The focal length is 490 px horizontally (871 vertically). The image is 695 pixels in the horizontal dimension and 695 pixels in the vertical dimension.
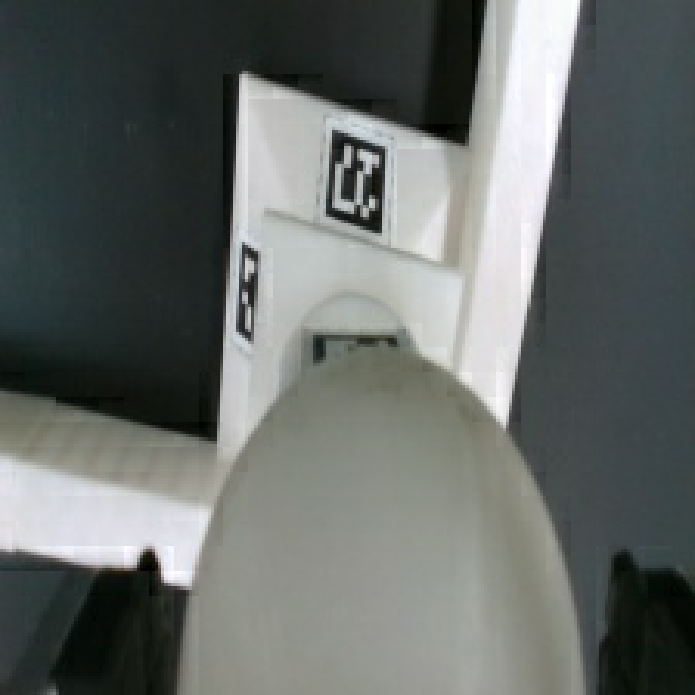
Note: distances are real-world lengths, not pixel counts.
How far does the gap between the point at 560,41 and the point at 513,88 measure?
1.6 cm

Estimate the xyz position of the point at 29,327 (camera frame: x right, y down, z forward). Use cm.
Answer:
(-12.6, -0.3, 19.2)

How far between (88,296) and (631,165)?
217mm

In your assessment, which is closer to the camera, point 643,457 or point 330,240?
point 330,240

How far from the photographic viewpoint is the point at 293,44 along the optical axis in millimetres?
180

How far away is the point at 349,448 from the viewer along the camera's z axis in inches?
2.58

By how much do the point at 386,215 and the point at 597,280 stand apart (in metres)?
0.096

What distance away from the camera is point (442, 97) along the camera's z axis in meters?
0.187

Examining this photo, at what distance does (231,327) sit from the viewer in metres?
0.186

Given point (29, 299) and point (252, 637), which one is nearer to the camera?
point (252, 637)

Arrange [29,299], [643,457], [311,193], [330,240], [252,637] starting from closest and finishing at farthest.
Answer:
1. [252,637]
2. [330,240]
3. [311,193]
4. [29,299]
5. [643,457]

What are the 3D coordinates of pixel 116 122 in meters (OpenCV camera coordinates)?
(-0.087, -0.045, 0.181)

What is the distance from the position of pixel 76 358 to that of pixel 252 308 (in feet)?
0.249

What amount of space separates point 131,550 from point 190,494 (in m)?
0.023

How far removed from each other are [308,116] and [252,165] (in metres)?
0.022

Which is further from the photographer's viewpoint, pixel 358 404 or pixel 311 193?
pixel 311 193

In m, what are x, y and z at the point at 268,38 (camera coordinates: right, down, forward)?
(-0.031, -0.062, 0.179)

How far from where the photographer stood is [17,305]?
0.190 metres

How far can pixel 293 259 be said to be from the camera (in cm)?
13.0

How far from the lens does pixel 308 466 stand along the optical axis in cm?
6.5

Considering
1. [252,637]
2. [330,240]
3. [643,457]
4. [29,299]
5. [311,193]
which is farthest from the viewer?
[643,457]

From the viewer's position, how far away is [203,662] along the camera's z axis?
6.4 centimetres

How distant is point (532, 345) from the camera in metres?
0.208
